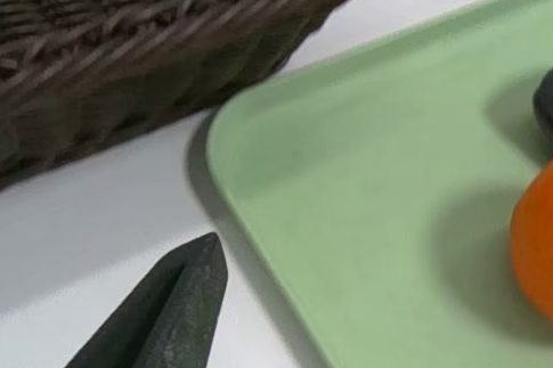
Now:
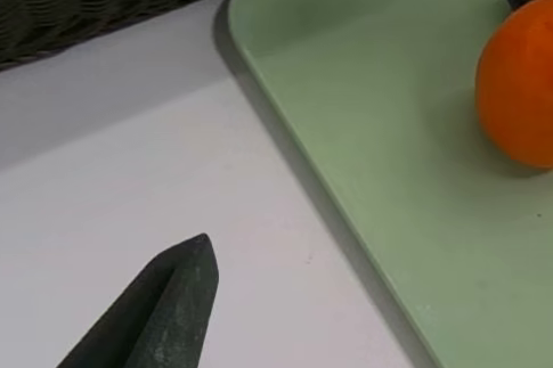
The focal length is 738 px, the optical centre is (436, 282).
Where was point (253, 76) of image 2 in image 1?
[236, 222]
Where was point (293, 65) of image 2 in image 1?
[284, 206]
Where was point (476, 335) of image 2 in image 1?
out of view
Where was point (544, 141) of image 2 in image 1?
out of view
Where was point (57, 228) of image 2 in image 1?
out of view
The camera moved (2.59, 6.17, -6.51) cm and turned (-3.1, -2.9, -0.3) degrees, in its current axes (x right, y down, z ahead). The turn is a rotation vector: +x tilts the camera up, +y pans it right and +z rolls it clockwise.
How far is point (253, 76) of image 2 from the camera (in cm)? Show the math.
Same point in image 1: (236, 222)
Lens distortion: small
Corrected for the turn = (236, 222) rotated by (3.1, 2.9, 0.3) degrees = (275, 182)
Parallax in y = 182 - 76 = 106 px
Pixels from centre = 182 - 282 = -100 px
Depth = (focal length × move down - pixels from centre × move ahead) / parallax = (738 × 6.17 - (-100) × (-6.51)) / 106 = (4553.46 - 651) / 106 = 3902.46 / 106 = 36.8 cm
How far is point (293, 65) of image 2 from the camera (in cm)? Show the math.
Same point in image 1: (284, 206)
Lens distortion: small
Corrected for the turn = (284, 206) rotated by (3.1, 2.9, 0.3) degrees = (322, 166)
Parallax in y = 166 - 65 = 101 px
Pixels from centre = 166 - 282 = -116 px
Depth = (focal length × move down - pixels from centre × move ahead) / parallax = (738 × 6.17 - (-116) × (-6.51)) / 101 = (4553.46 - 755.16) / 101 = 3798.3 / 101 = 37.6 cm
